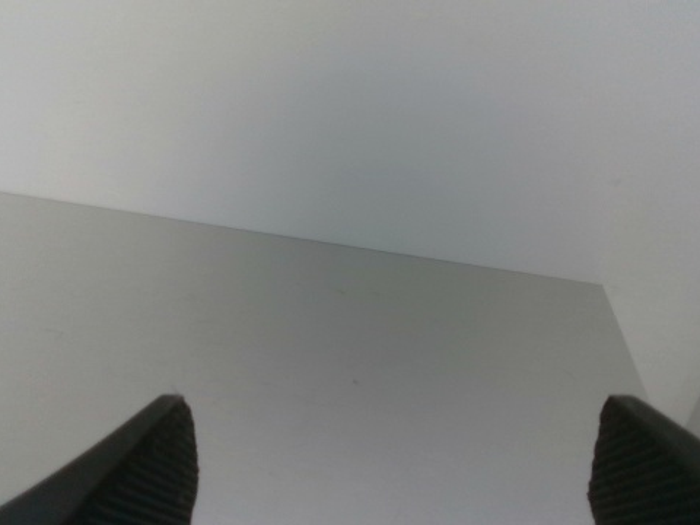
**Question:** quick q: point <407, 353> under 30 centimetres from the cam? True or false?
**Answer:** False.

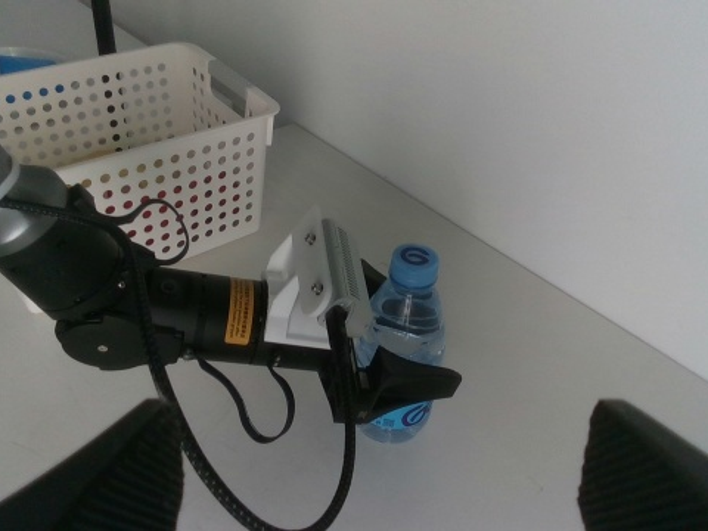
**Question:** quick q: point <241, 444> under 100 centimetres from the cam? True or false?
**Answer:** True.

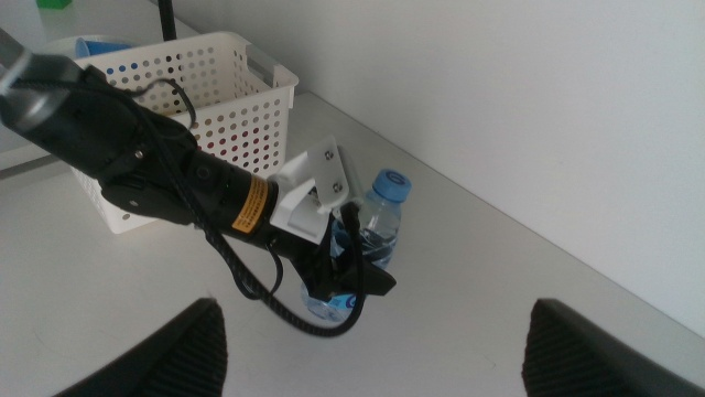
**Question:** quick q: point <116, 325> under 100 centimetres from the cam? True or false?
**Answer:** True.

